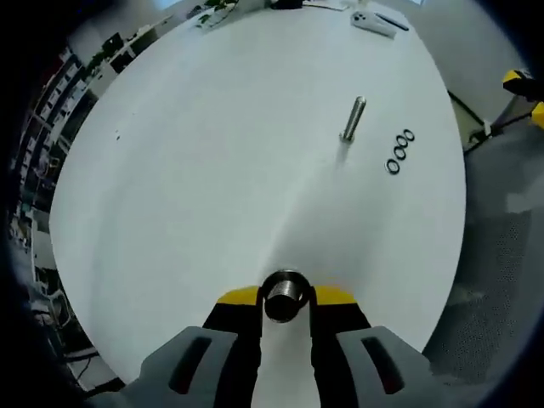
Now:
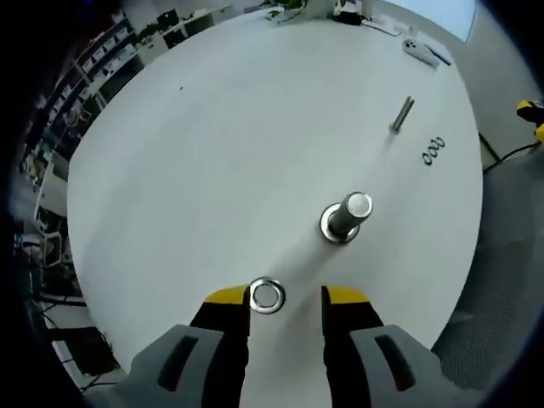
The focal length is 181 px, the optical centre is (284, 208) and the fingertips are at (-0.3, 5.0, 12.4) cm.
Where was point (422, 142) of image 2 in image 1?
[386, 142]
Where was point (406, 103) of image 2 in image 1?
[356, 106]
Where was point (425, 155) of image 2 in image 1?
[390, 162]
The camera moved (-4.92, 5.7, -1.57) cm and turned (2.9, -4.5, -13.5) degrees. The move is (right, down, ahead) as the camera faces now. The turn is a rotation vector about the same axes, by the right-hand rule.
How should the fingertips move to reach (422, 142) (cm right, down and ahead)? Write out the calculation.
Match in image 1: (386, 142)
Lens distortion: too large to triangulate
Estimated depth: about 19.2 cm
Right of the camera: about 20.2 cm
Down from the camera: about -9.6 cm
Offset = (right, down, depth) - fingertips = (20.2, -9.6, 19.2) - (-0.3, 5.0, 12.4) = (20.5, -14.6, 6.8) cm
Between the fingers? no
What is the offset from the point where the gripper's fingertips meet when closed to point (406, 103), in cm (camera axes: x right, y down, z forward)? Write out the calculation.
Match in image 1: (356, 106)
Lens distortion: too large to triangulate
Estimated depth: about 14.7 cm
Right of the camera: about 14.3 cm
Down from the camera: about -12.2 cm
Offset = (right, down, depth) - fingertips = (14.3, -12.2, 14.7) - (-0.3, 5.0, 12.4) = (14.6, -17.2, 2.3) cm
Between the fingers? no
